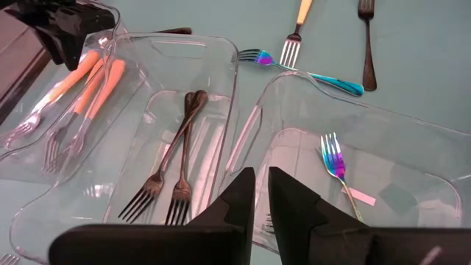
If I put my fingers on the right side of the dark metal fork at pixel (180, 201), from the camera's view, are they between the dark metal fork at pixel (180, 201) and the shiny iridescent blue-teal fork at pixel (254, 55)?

Yes

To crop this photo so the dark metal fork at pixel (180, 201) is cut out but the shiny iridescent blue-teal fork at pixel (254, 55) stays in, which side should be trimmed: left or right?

Left

